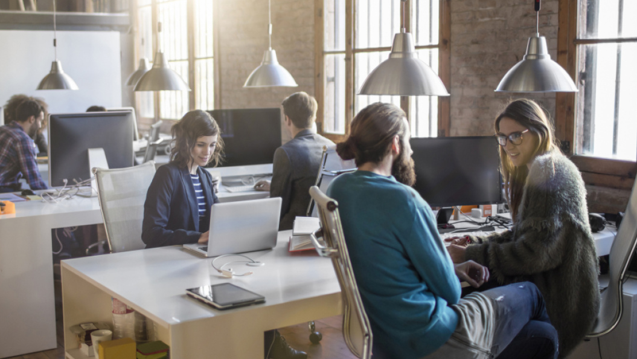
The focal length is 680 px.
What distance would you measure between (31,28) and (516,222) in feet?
22.5

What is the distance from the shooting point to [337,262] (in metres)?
1.89

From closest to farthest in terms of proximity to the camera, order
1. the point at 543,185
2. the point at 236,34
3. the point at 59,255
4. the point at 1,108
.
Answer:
the point at 543,185
the point at 59,255
the point at 1,108
the point at 236,34

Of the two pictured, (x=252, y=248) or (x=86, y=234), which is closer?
(x=252, y=248)

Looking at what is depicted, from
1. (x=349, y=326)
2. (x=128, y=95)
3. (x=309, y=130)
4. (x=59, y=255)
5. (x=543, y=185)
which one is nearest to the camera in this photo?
(x=349, y=326)

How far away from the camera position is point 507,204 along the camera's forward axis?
3555 millimetres

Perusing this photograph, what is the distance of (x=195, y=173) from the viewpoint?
3195 millimetres

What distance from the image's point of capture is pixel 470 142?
3435mm

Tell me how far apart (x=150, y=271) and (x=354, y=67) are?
3.43 meters

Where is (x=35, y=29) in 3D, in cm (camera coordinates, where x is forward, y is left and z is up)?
(782, 332, 176)

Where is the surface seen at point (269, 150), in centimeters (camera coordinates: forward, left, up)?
(483, 35, 20)

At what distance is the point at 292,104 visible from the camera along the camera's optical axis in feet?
13.3

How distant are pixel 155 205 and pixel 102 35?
6078mm

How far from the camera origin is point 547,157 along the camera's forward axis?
8.29 ft

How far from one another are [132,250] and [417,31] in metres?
2.78

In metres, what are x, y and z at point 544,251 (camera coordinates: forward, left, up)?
(2.44, -0.80, -0.26)

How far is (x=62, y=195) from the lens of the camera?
13.4 feet

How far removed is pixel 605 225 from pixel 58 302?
3376mm

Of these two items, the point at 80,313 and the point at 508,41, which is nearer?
the point at 80,313

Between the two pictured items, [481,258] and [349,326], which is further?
[481,258]

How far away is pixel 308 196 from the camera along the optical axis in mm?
3808

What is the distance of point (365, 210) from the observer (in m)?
1.89

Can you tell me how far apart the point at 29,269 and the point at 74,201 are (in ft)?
1.74
